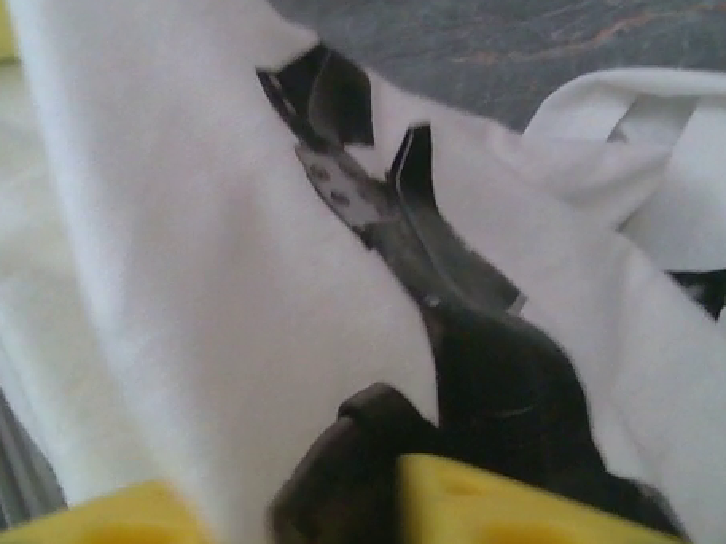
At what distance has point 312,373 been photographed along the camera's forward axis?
8.9 centimetres

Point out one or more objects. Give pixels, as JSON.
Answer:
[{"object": "dark strip", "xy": [344, 185]}]

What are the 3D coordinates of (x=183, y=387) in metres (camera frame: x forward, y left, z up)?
(0.073, 0.021, -0.014)

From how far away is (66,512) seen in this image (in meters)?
0.072

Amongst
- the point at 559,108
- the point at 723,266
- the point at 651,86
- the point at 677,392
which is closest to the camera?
the point at 677,392

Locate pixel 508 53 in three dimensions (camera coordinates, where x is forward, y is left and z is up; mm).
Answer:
(395, -92, 139)

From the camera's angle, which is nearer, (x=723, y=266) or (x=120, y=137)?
(x=120, y=137)

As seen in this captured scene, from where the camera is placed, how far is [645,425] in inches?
7.06

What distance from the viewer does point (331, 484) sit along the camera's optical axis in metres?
0.083

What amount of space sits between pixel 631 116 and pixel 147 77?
0.869 ft

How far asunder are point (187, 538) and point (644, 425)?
0.149m

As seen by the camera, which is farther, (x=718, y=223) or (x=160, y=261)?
(x=718, y=223)

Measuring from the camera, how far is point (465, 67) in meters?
0.408

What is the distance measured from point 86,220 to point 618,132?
10.90 inches

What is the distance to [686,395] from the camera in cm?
18.5

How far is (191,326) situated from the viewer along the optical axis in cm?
7.7

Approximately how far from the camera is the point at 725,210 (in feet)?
0.839
